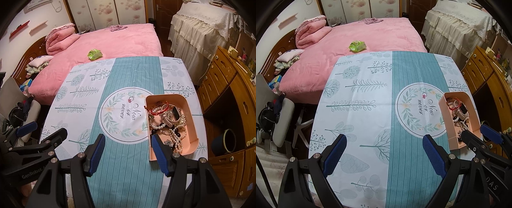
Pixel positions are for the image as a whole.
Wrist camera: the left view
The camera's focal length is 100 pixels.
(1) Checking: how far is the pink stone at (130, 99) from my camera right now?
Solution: 33.6cm or so.
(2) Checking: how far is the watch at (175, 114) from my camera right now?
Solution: 26.4cm or so.
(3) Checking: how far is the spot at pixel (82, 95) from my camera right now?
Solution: 38.2cm or so.
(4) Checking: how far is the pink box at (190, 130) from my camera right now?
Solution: 23.9cm or so.
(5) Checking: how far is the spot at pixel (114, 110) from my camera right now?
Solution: 32.4cm or so.
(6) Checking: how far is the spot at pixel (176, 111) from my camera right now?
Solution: 26.3cm or so.
